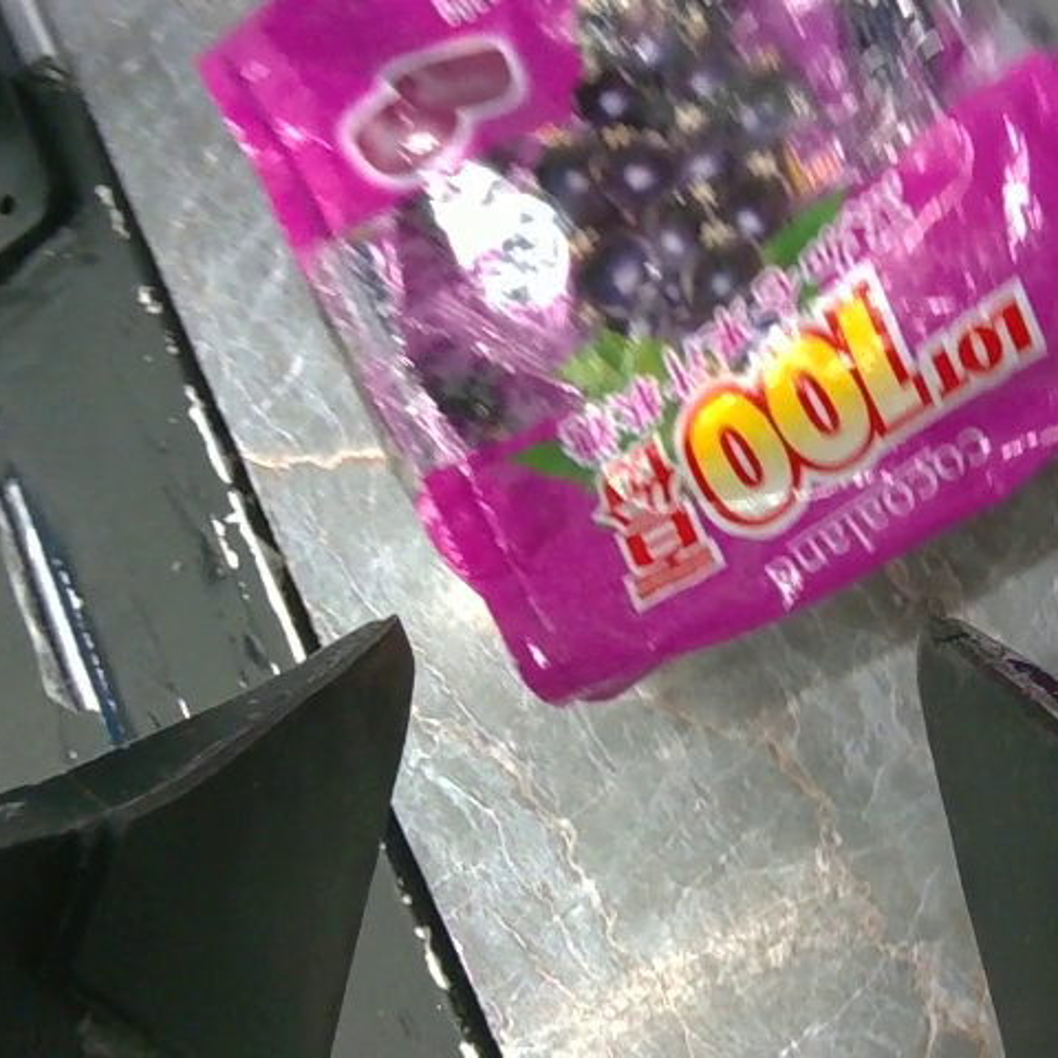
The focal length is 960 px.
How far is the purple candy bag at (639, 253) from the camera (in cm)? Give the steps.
Actual size ~ 12.6 cm
Edge pixels: (365, 388), (1046, 54)
Size in pixels = sqrt((1046 - 365)**2 + (388 - 54)**2) = 758 px
Depth = focal length * actual size / size in pixels = 960 * 12.6 / 758 = 16.0 cm
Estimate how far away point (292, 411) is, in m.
0.25
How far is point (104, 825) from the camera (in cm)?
7.2
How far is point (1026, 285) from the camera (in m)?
0.14
